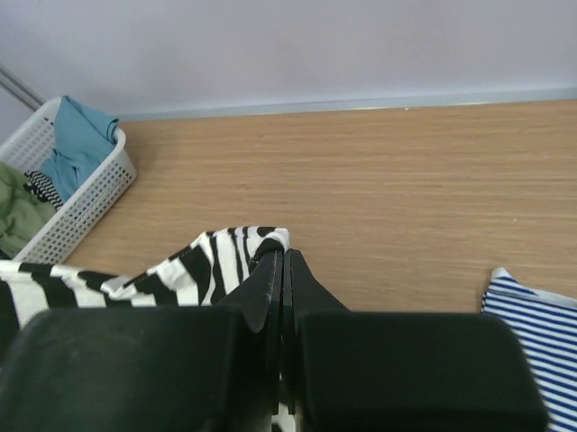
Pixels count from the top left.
The camera is separated from the spot at pixel [160, 215] by 64.3 cm.
In camera coordinates, the spot at pixel [521, 332] has a depth of 40.6 cm.
For the spot at pixel [233, 120] versus the spot at pixel [516, 218], the deeper object is the spot at pixel [233, 120].
Comparing the spot at pixel [556, 185] with the spot at pixel [459, 368], the nearer to the camera is the spot at pixel [459, 368].
Taking depth into account, the spot at pixel [233, 120] and the spot at pixel [160, 215] are 23.5 cm apart.
